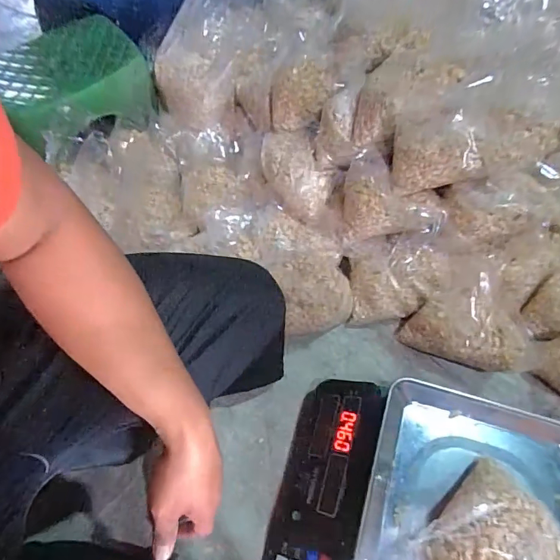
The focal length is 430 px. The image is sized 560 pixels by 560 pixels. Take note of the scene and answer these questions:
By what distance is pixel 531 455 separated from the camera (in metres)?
0.481

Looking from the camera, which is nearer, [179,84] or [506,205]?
[506,205]

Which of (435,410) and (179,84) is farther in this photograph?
(179,84)

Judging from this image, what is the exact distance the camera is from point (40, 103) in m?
0.707

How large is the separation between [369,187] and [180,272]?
0.299 metres

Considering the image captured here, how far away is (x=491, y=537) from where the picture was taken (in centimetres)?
38.9

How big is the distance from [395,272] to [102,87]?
562 mm

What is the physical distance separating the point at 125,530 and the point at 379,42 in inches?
30.99

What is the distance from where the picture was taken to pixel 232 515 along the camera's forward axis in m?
0.517

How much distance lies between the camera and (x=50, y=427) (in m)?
0.338

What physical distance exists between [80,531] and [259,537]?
8.67 inches

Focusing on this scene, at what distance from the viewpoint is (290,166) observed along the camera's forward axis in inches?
25.61

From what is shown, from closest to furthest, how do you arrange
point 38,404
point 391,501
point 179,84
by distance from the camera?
point 38,404, point 391,501, point 179,84

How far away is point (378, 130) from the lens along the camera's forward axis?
632mm

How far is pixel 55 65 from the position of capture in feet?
2.449

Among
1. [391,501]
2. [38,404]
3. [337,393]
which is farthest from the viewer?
[337,393]

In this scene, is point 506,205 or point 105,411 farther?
point 506,205

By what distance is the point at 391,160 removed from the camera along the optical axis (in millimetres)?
637

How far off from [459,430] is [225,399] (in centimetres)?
30.8

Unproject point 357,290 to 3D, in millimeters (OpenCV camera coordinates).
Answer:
(117, 18, 650)

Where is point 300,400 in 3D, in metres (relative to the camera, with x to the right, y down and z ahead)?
(0.030, 0.174, 0.603)

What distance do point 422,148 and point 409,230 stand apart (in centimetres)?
11.2

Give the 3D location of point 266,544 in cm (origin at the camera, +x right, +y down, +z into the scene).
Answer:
(-1.5, 32.2, 49.0)
